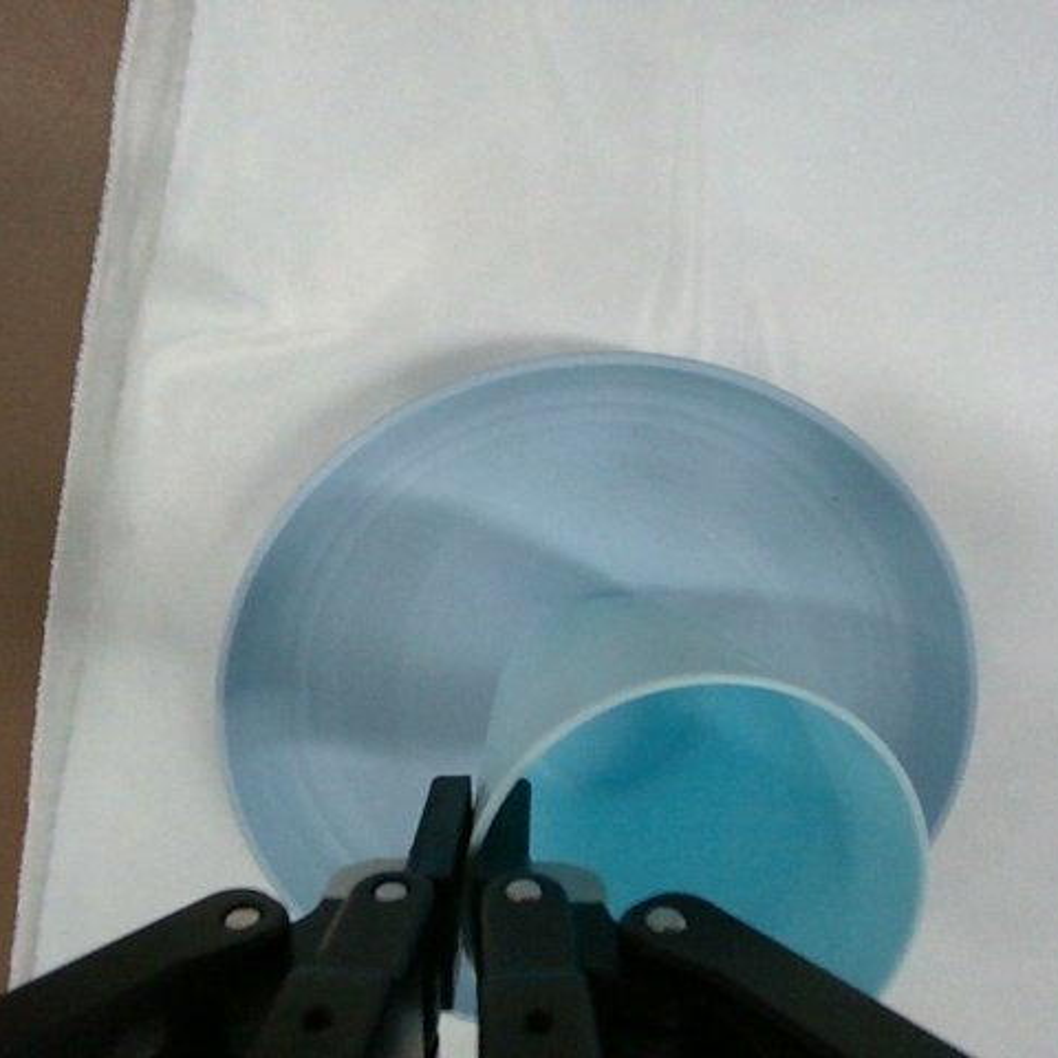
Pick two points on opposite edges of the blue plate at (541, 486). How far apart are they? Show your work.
True size ≈ 19.5 cm
Edges: (223, 660), (951, 568)
Size in pixels = √((951 - 223)² + (660 - 568)²) = 734 px
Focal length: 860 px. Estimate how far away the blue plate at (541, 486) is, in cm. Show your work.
Depth = focal length · true size / size in pixels = 860 · 19.5 / 734 = 22.8 cm
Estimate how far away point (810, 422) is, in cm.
22.1
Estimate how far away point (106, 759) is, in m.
0.248
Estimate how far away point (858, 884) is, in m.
0.166
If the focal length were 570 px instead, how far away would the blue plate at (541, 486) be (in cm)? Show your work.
Depth = focal length · true size / size in pixels = 570 · 19.5 / 734 = 15.1 cm
